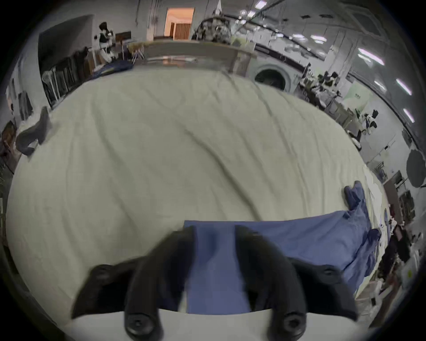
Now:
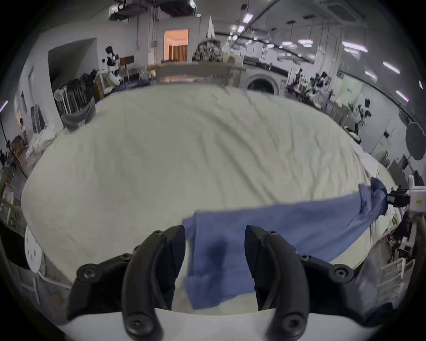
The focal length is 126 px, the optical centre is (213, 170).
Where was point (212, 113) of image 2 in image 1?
[213, 138]
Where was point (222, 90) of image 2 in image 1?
[228, 81]
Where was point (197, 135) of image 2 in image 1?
[180, 213]
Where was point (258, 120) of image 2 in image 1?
[284, 154]
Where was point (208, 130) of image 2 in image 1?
[202, 195]
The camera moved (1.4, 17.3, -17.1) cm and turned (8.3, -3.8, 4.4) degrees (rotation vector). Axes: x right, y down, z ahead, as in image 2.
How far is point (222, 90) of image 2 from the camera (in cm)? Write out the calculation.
In image 1: (228, 81)
Lens distortion: too large to triangulate
Estimated depth ≈ 67.4 cm
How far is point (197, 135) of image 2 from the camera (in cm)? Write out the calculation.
In image 1: (180, 213)
Lens distortion: small
Without the rotation = (180, 213) rotated by (-8.3, 3.8, -4.4) degrees = (191, 236)
Parallax in y = 236 - 135 = 101 px
Pixels from centre = 236 - 170 = 66 px
Depth = (focal length · move down - pixels from centre · move ahead) / parallax = (126 · 17.3 - 66 · (-17.1)) / 101 = (2179.8 - (-1128.6)) / 101 = 3308.4 / 101 = 32.8 cm
